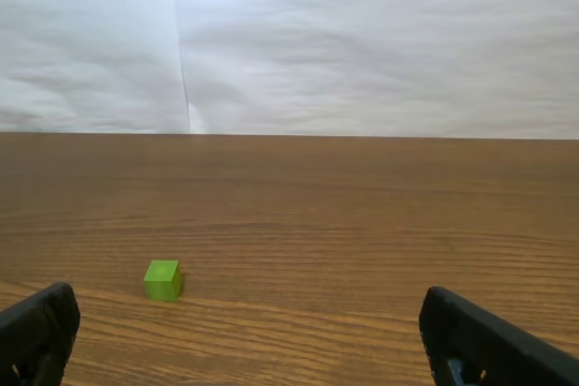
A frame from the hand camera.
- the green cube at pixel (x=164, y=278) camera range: 32 cm
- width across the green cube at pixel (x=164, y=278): 3 cm
